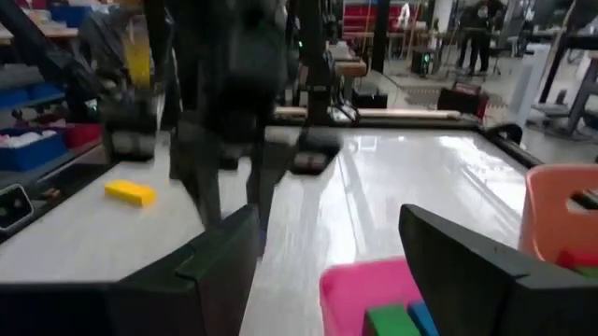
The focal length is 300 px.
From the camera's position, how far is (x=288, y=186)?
1.531 ft

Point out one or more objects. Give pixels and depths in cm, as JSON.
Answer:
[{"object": "yellow block", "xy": [131, 194], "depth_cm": 42.1}]

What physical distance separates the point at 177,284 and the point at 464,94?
3034 millimetres

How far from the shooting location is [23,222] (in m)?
0.38

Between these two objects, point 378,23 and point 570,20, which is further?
point 378,23

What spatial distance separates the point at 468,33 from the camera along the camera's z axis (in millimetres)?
3831

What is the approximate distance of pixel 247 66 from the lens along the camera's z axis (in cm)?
20.2

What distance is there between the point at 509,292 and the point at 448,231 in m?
0.02

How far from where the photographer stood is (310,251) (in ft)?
1.11

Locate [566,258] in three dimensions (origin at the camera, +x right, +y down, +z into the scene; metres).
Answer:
(0.234, 0.077, 0.269)

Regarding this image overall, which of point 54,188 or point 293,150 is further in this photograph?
point 54,188

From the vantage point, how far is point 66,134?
2.87 meters

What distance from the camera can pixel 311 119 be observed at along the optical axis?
28.73 inches

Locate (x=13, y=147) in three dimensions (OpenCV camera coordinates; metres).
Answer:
(-2.316, -0.182, 2.494)

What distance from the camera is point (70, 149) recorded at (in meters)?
2.91

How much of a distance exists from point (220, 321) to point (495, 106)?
3540 millimetres

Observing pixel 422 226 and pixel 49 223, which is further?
pixel 49 223

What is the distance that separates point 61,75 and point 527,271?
894mm
